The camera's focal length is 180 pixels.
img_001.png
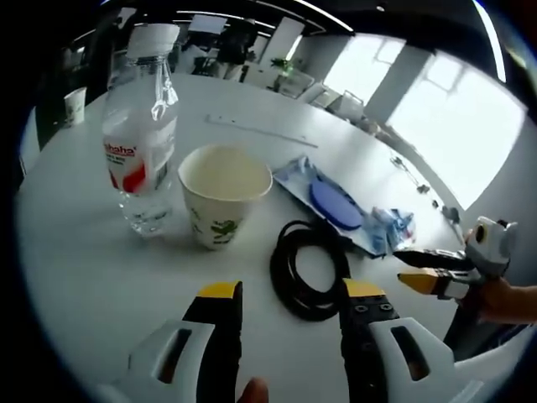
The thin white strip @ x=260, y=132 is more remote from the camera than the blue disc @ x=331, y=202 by 100 mm.
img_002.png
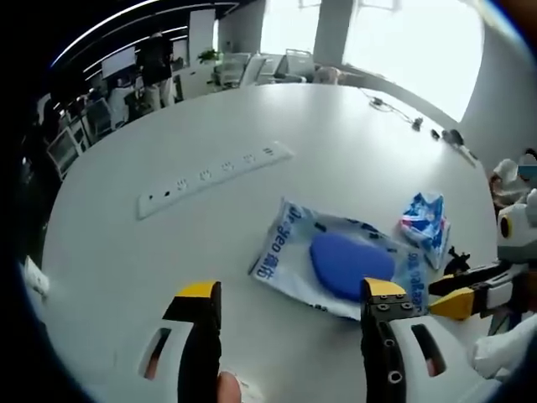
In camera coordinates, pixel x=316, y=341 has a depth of 140 mm.
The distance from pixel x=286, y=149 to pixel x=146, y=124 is 525 mm.
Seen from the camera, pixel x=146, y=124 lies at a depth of 427 mm.
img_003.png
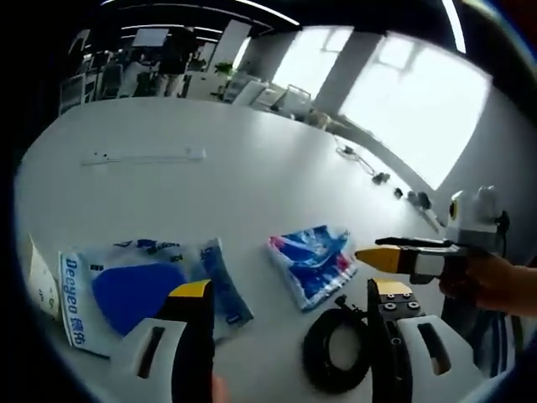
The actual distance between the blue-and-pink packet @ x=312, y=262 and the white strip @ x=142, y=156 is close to 359 mm.
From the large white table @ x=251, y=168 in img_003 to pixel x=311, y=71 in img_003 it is 3368 mm.
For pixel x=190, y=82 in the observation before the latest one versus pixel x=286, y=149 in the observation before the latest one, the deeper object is pixel x=190, y=82 in the observation before the latest one.
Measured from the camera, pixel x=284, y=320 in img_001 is 145 mm away.
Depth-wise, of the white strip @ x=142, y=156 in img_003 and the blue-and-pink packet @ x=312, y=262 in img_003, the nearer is the blue-and-pink packet.
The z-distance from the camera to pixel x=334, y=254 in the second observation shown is 193 mm.
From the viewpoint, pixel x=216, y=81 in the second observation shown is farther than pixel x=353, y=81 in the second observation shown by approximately 556 mm.
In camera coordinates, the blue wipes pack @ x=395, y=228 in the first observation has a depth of 291 mm.
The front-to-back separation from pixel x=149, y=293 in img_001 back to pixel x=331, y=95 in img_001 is 2710 mm.
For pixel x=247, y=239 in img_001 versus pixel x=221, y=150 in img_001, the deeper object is pixel x=247, y=239 in img_001.
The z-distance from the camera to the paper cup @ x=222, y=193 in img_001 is 168 mm.
